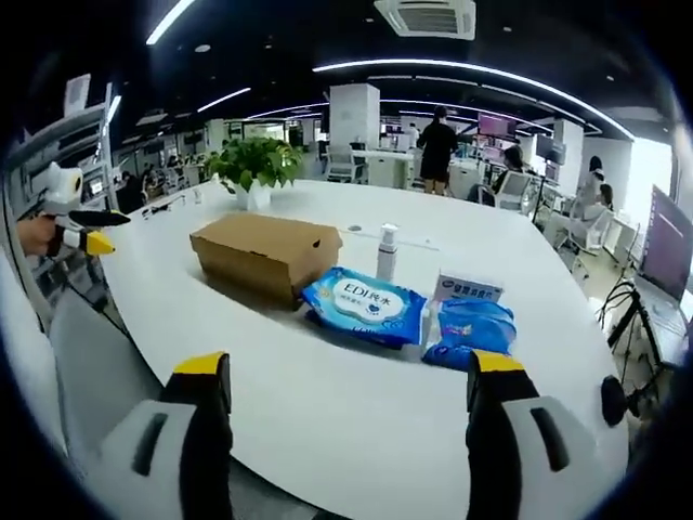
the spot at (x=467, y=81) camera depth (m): 3.35
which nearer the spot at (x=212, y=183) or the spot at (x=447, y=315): spot at (x=447, y=315)
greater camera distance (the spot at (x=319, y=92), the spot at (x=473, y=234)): spot at (x=319, y=92)
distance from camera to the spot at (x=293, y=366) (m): 0.27
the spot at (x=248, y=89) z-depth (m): 4.06
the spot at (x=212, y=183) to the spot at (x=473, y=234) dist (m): 1.82
